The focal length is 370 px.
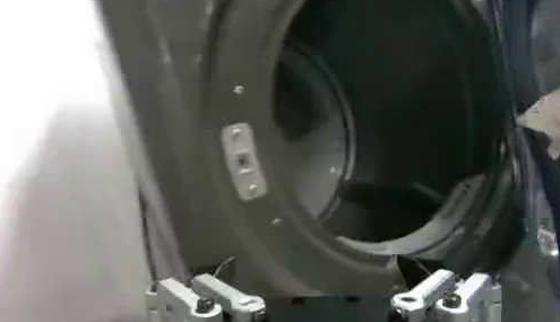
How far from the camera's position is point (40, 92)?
3.503ft

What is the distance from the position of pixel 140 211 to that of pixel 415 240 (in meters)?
0.811

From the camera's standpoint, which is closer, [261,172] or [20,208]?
[261,172]

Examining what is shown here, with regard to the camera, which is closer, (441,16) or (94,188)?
(441,16)

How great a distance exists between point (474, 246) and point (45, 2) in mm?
1202

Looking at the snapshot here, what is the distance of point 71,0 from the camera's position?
1072mm

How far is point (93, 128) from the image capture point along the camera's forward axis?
1.085 metres

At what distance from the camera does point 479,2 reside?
0.538 m

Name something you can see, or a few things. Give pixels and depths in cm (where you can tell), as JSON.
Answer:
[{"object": "latch plate", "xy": [243, 161], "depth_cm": 41.8}, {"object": "open drum", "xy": [394, 123]}]

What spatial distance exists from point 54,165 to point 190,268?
843 millimetres

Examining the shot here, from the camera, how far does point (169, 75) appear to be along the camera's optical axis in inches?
15.39

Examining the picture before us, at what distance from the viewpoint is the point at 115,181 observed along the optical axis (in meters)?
1.089

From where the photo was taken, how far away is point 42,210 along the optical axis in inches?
41.57

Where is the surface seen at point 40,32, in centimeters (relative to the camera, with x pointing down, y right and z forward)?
(-34.8, -64.8, 106.5)

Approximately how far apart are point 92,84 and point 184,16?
80.8cm

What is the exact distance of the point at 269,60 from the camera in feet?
1.395

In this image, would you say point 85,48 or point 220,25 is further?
point 85,48

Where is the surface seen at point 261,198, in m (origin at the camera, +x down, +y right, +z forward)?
(0.042, -0.020, 0.424)
